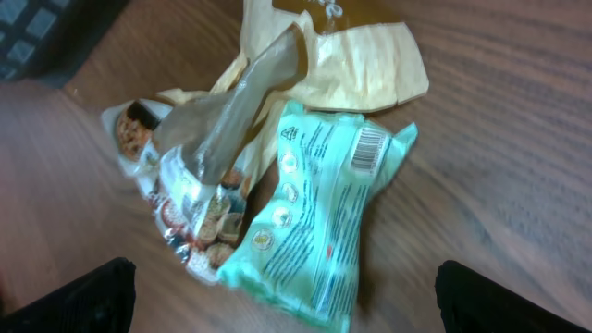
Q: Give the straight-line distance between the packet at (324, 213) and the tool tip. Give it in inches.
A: 2.5 in.
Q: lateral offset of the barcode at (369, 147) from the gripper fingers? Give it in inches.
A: Right by 1.6 in.
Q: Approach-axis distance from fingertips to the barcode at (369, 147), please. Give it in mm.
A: 77 mm.
